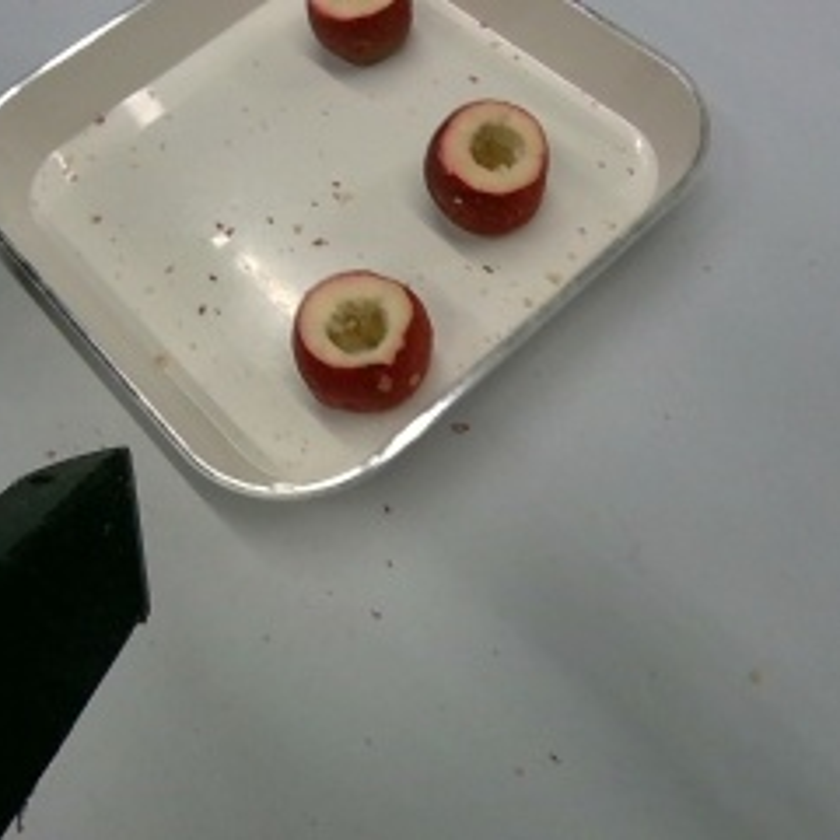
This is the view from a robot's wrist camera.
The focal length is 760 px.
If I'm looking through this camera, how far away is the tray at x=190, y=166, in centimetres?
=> 20.8 cm
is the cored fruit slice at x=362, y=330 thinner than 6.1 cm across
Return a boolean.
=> true
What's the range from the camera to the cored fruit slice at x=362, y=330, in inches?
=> 6.5 in
